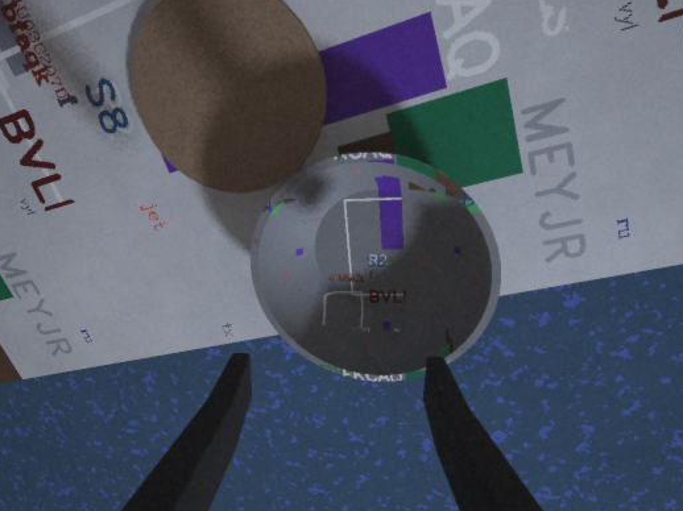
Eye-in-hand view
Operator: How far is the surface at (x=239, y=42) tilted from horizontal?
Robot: 0°
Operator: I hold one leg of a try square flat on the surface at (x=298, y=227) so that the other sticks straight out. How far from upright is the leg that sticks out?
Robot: 47°
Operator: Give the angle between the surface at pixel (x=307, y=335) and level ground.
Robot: 69°
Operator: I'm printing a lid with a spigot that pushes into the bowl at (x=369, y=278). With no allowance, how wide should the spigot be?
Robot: 3.7 inches
